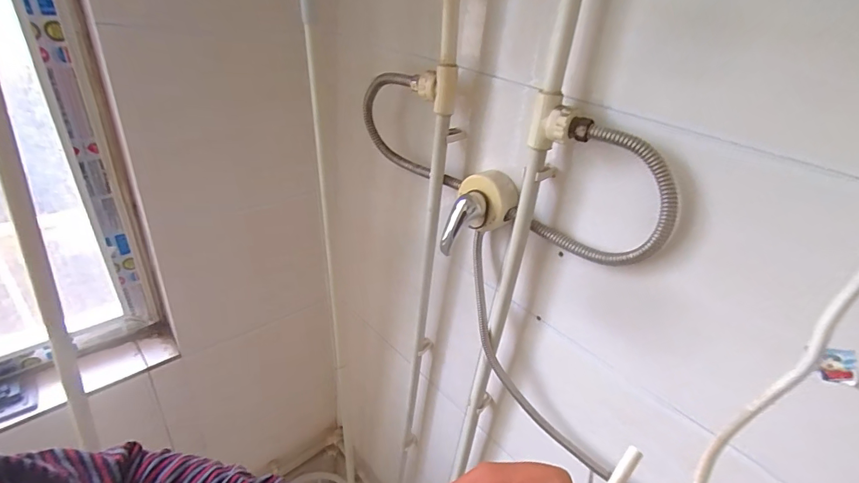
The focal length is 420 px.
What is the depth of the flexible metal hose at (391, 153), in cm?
63.7
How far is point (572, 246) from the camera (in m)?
0.46
